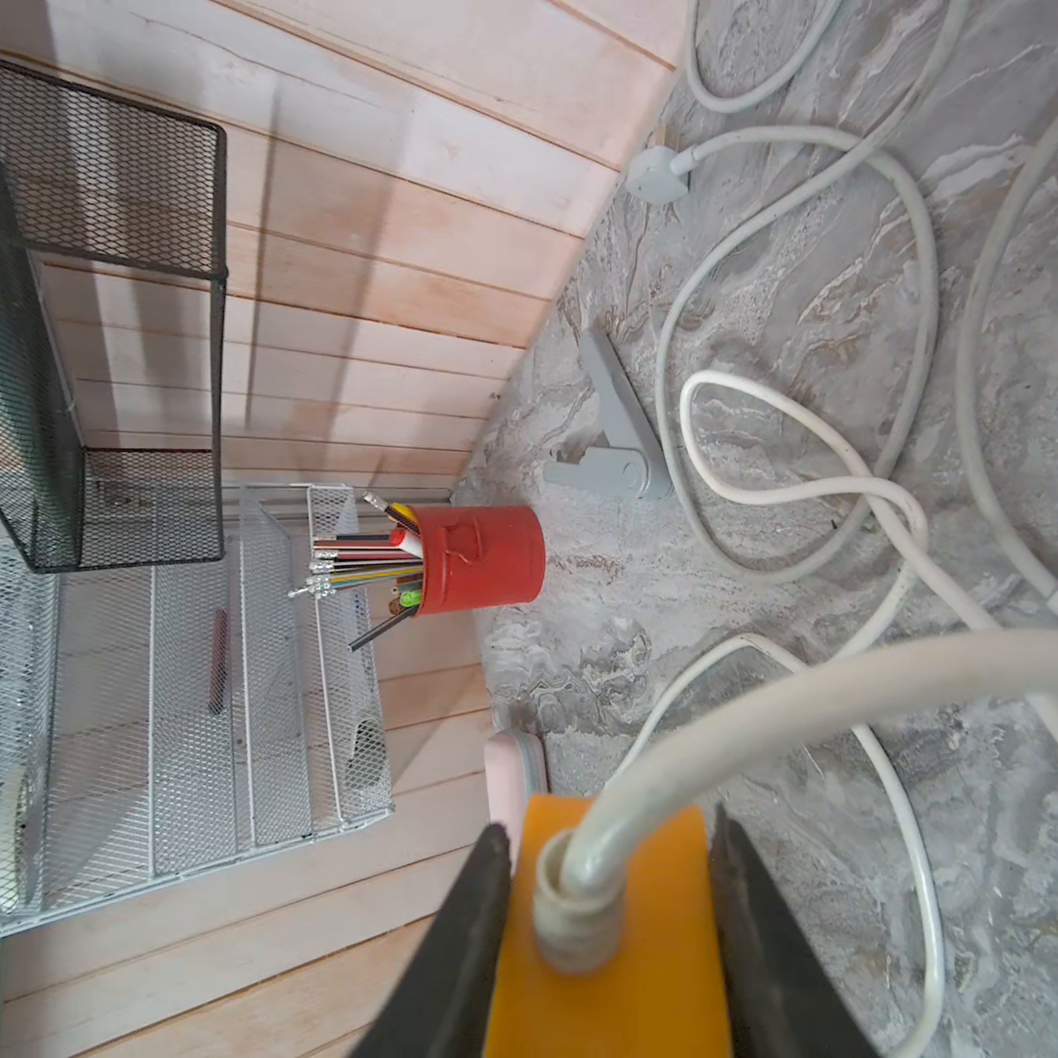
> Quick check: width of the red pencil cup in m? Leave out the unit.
0.110
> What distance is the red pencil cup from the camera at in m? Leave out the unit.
0.526
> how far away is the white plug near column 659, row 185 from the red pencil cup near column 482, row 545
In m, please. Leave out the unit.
0.303
